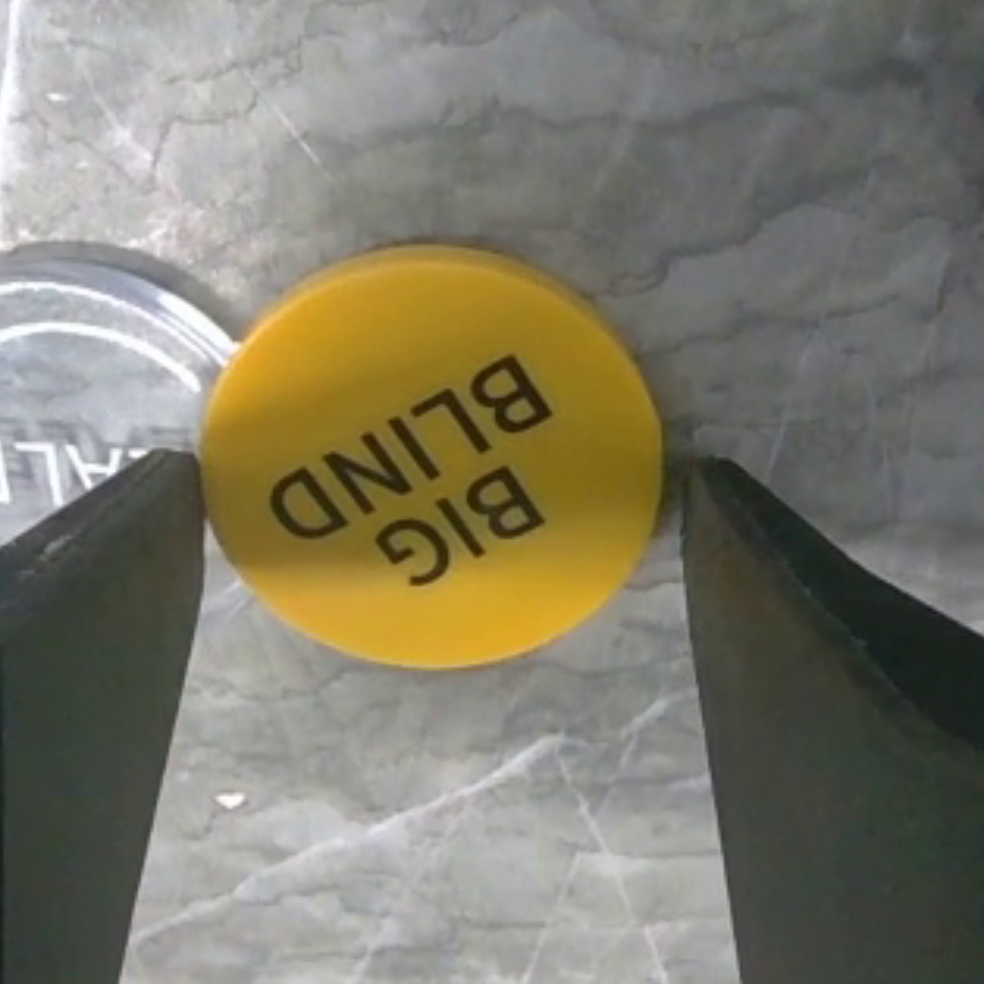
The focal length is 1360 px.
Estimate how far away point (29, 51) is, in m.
0.142
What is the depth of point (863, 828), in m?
0.075
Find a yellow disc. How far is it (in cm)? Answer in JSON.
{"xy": [430, 452], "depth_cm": 14.5}
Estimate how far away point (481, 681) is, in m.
0.168
